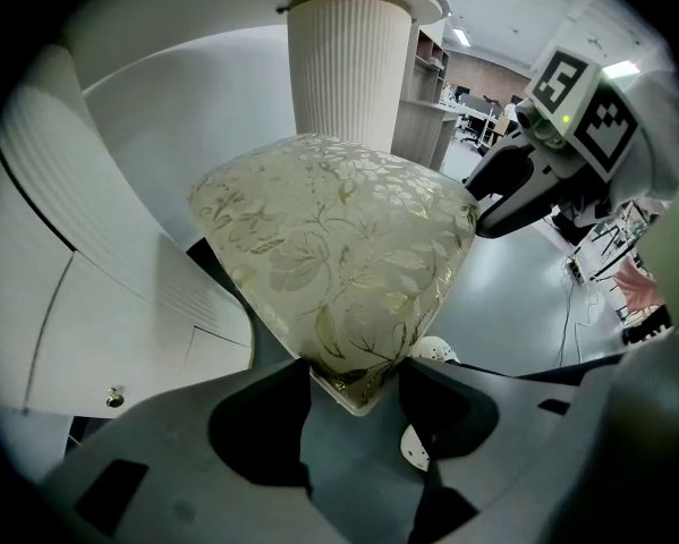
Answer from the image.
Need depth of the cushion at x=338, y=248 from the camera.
Roughly 10.2 cm from the viewpoint.

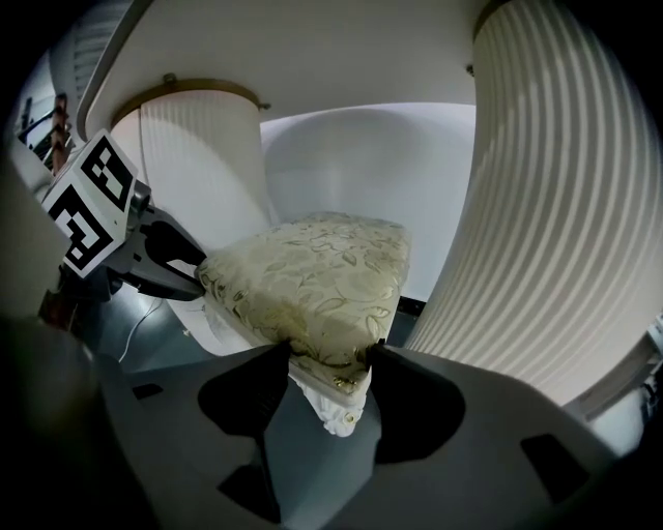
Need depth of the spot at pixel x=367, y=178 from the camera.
Roughly 44.0 cm from the viewpoint.

